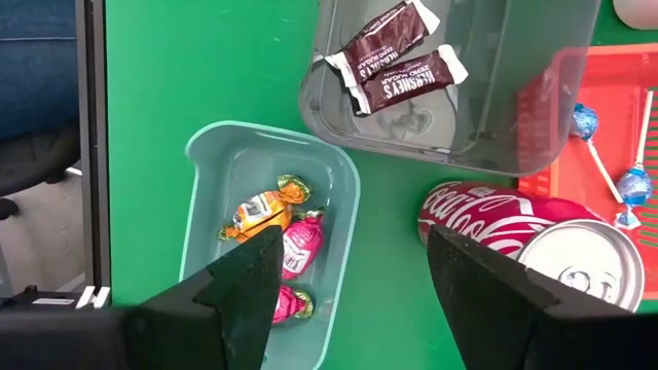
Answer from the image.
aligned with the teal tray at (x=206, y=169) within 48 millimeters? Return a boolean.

false

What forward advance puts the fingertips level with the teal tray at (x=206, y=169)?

112 millimeters

